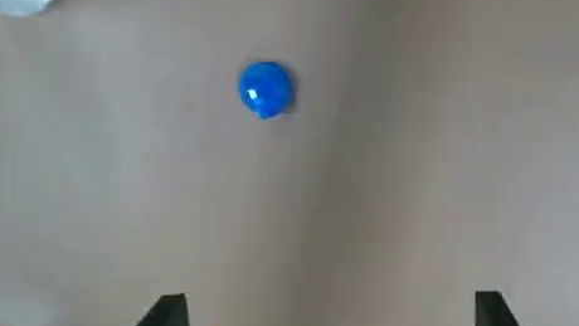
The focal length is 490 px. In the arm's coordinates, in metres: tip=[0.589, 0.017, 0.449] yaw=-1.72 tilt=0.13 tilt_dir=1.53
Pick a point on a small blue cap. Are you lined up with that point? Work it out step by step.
Small blue cap: at (266, 89)
Spot straight below the gripper: (403, 122)
Error right in the picture ≈ -0.157 m
Error up in the picture ≈ 0.042 m
Picture right, in the arm's axes = (cos(yaw), sin(yaw)) = (cos(-1.72), sin(-1.72)) = (-0.149, -0.989)
Picture up, in the arm's axes = (-sin(yaw), cos(yaw)) = (0.989, -0.149)
Move = error right · picture right + error up · picture up = -0.157 · (-0.149, -0.989) + 0.042 · (0.989, -0.149) = (0.065, 0.149) m
Goal = tip + move = (0.589, 0.017) + (0.065, 0.149) = (0.654, 0.166) m
Distance to move = √(0.065² + 0.149²) = 0.163 m
Lined up (within 0.02 m)? 0.163 ≥ 0.02, so no
